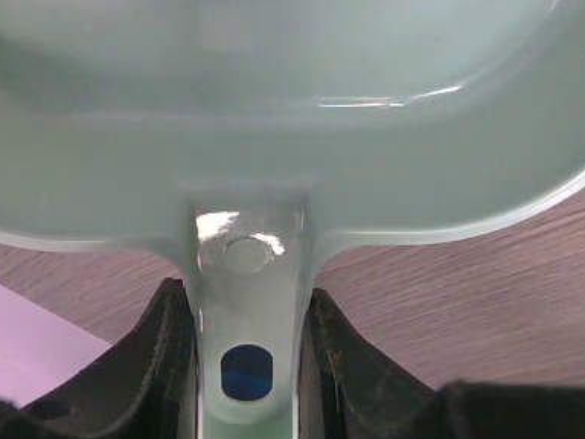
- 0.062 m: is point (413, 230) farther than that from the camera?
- Yes
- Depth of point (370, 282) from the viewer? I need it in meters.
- 0.22 m or so.
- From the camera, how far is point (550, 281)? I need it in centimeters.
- It's about 20 cm away.
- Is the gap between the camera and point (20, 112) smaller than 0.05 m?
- No
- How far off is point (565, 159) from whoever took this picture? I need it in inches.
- Somewhere near 4 in.
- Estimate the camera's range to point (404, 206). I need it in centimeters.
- Maybe 12 cm.
